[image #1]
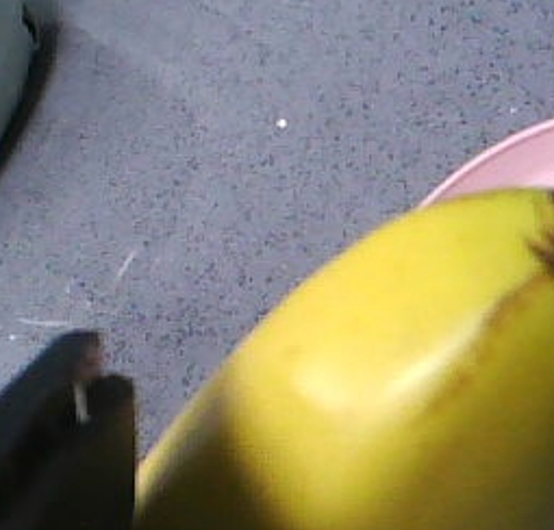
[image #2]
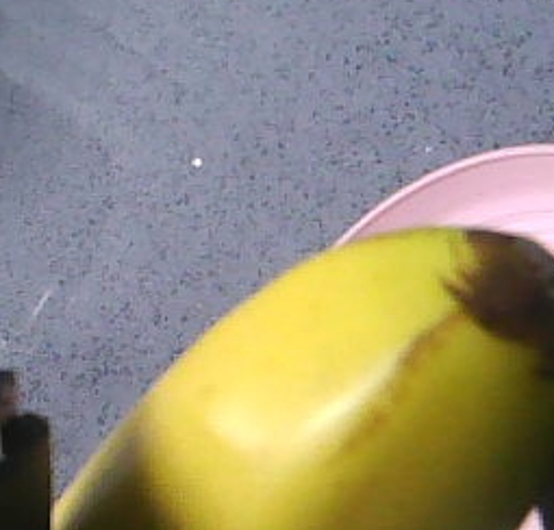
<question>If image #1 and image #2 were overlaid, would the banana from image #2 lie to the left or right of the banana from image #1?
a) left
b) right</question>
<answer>a) left</answer>
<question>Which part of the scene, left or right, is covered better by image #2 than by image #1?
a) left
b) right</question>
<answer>b) right</answer>
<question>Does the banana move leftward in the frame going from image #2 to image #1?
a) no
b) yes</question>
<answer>a) no</answer>
